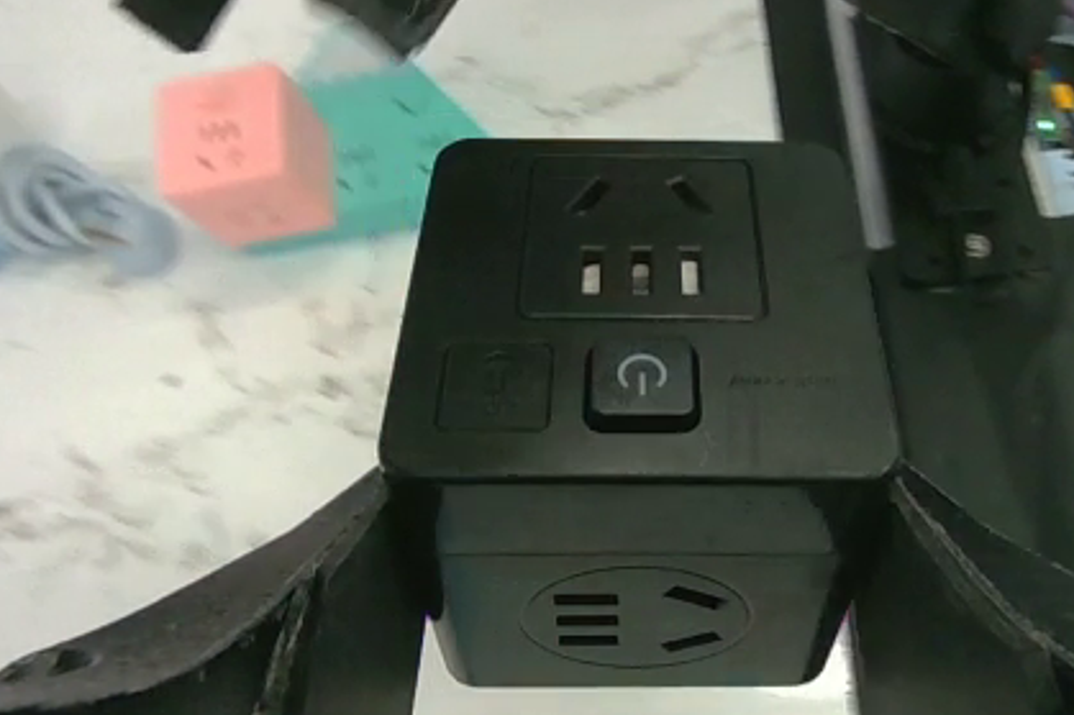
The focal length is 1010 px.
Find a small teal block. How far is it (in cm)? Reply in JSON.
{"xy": [393, 119], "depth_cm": 50.9}
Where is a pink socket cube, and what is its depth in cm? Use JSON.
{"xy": [244, 152], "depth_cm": 44.3}
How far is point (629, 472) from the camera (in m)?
0.11
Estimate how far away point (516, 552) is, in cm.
12.0
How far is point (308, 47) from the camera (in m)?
0.60
